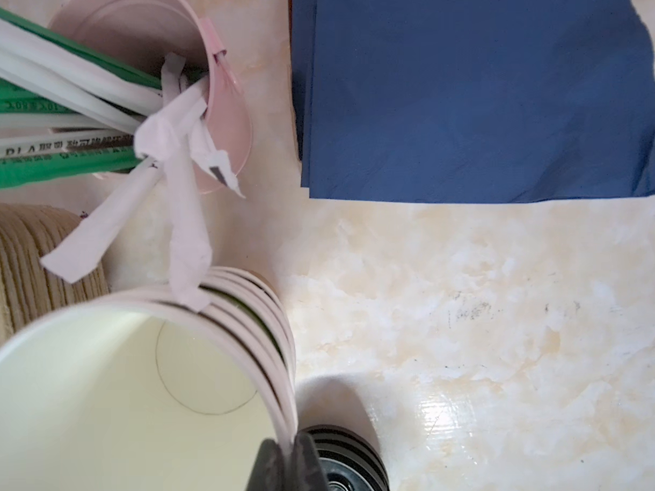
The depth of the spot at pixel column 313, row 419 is 0.30 metres.
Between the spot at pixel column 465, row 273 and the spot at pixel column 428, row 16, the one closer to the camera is the spot at pixel column 428, row 16.
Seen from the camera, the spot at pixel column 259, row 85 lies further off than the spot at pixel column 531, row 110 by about 0.05 metres.
